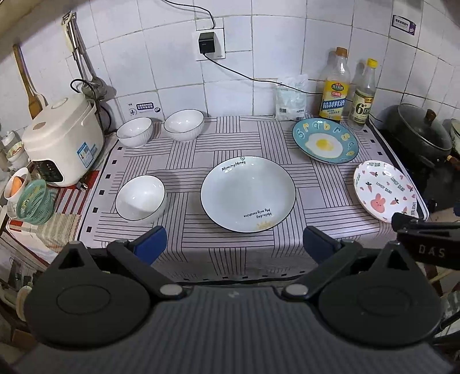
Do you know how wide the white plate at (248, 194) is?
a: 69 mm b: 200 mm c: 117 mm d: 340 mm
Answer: b
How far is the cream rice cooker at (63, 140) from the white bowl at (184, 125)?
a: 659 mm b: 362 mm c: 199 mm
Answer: b
